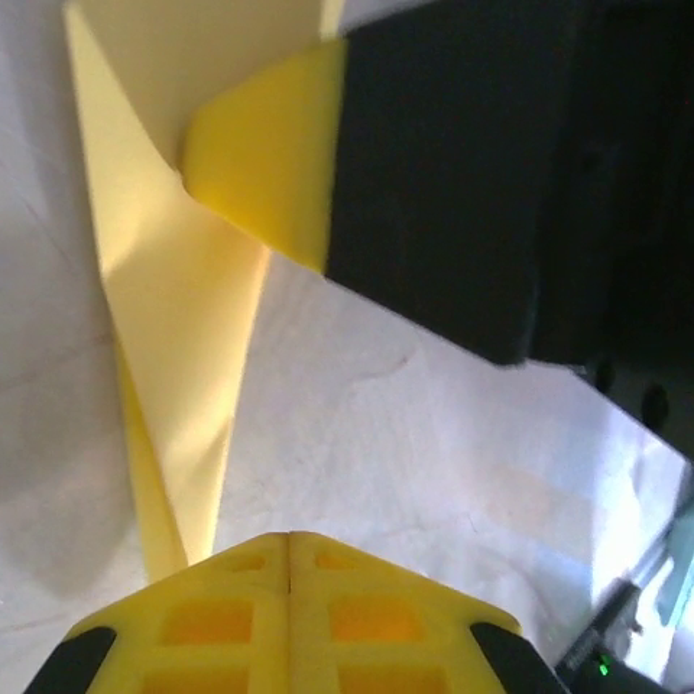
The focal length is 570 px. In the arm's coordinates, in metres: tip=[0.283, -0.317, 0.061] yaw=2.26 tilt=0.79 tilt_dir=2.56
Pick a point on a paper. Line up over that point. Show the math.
Paper: at (152, 58)
Where the gripper would land: (158, 482)
Offset right in the picture ≈ 0.003 m
Offset up in the picture ≈ 0.083 m
Picture right, in the arm's axes = (cos(yaw), sin(yaw)) = (cos(2.26), sin(2.26)) = (-0.636, 0.772)
Picture up, in the arm's axes = (-sin(yaw), cos(yaw)) = (-0.772, -0.636)
Move = offset right × picture right + offset up × picture up = 0.003 × (-0.636, 0.772) + 0.083 × (-0.772, -0.636) = (-0.066, -0.050) m
Goal = tip + move = (0.283, -0.317) + (-0.066, -0.050) = (0.217, -0.367) m
Distance to move = √((-0.066)² + (-0.050)²) = 0.083 m
Already lined up (within 0.02 m)? 0.083 ≥ 0.02, so no
